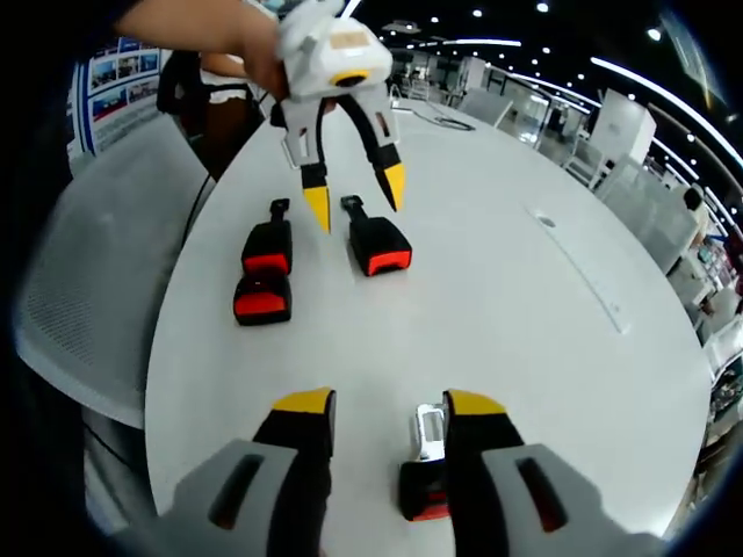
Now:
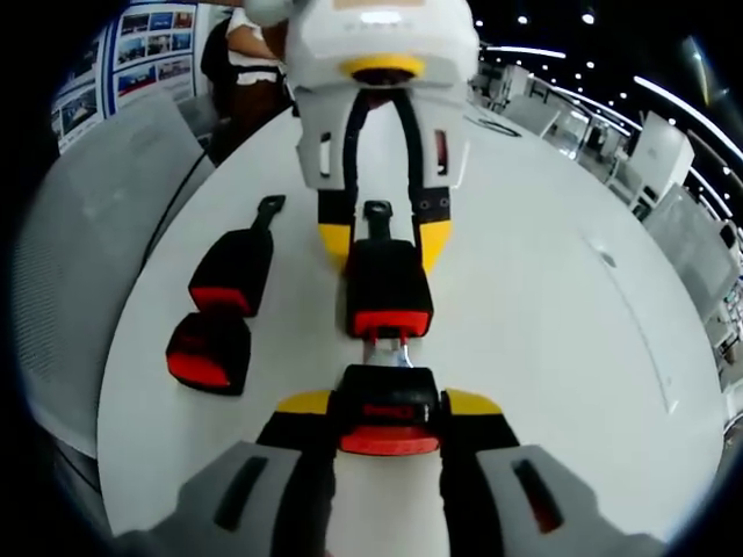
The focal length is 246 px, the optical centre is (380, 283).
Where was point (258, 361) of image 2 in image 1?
[298, 300]
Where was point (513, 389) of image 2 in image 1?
[468, 301]
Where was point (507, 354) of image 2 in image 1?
[460, 281]
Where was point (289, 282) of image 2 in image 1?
[308, 252]
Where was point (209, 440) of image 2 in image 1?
[267, 359]
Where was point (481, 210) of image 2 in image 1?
[435, 195]
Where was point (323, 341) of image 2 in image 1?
[339, 282]
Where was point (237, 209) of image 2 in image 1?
[251, 211]
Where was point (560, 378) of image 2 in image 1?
[503, 296]
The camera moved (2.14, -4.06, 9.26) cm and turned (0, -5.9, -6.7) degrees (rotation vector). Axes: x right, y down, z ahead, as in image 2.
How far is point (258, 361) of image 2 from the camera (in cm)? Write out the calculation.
Match in image 1: (298, 300)
Lens distortion: too large to triangulate
Depth: about 13.5 cm
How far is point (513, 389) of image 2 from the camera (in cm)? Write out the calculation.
Match in image 1: (468, 301)
Lens distortion: too large to triangulate
Depth: about 13.6 cm
